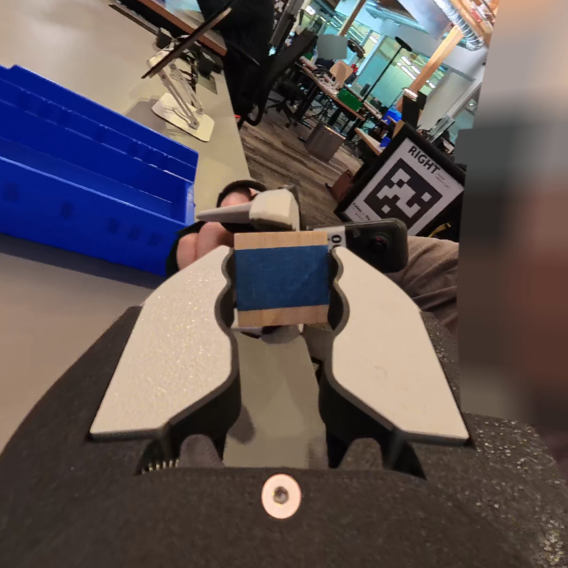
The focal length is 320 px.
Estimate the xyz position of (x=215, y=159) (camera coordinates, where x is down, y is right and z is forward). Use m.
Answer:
(-0.348, -0.184, 0.877)

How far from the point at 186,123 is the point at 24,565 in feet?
3.414

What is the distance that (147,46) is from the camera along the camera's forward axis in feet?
4.034

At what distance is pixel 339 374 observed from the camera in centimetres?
7.5

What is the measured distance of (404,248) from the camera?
0.259 m

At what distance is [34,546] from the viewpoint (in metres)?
0.049

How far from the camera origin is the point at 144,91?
915 mm

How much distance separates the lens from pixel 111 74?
2.831ft

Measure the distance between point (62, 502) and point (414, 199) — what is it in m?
0.910

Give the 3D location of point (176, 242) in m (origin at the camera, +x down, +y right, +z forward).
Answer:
(-0.036, -0.087, 0.265)

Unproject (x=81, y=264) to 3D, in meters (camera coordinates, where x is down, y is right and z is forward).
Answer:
(-0.025, -0.237, 0.382)

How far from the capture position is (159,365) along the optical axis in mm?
76

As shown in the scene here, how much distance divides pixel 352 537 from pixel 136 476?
1.35 inches

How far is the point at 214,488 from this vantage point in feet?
0.170

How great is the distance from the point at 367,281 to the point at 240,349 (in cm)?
35.0

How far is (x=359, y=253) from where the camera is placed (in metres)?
0.273

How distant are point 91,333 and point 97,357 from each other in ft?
0.988

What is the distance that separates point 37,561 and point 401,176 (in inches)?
36.56
